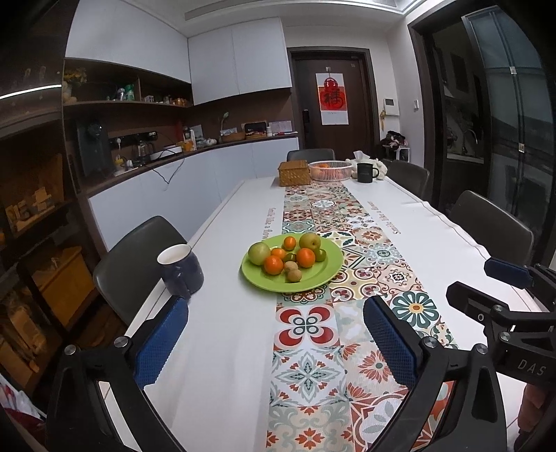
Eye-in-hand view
Where along the depth axis is pixel (x=122, y=296), counting from the camera?

38.2 cm

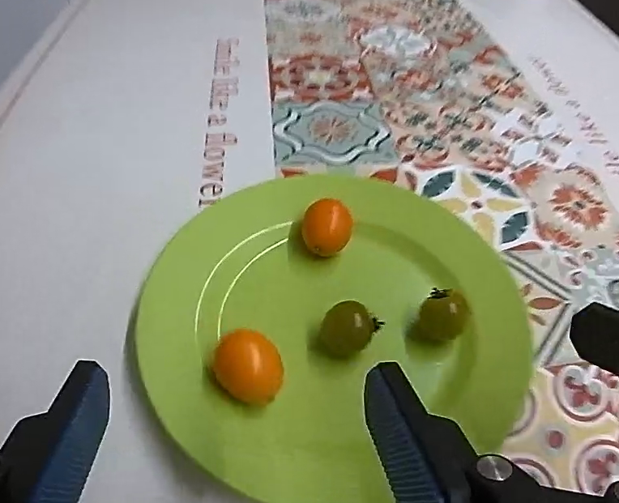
Where along the depth axis is pixel (x=59, y=354), counting from the camera?

25.5 cm

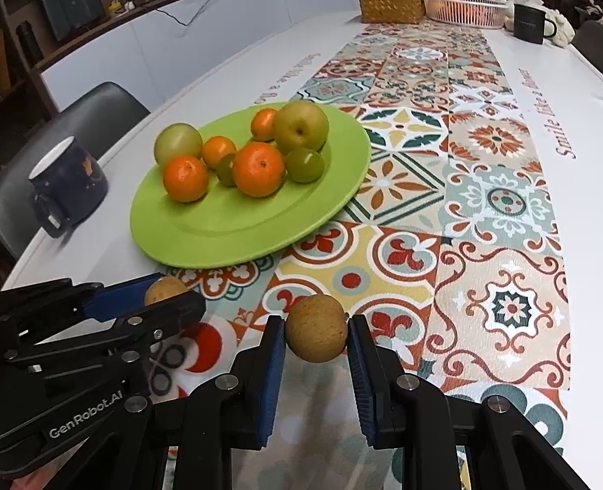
Where along the depth axis is pixel (x=473, y=139), counting from the camera?

24.4 cm

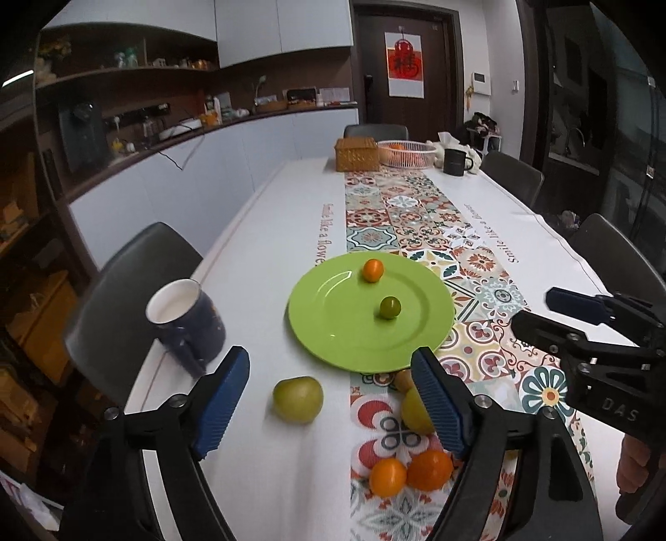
Where along the depth axis is pixel (x=380, y=77), counting from the camera?

169.7 cm

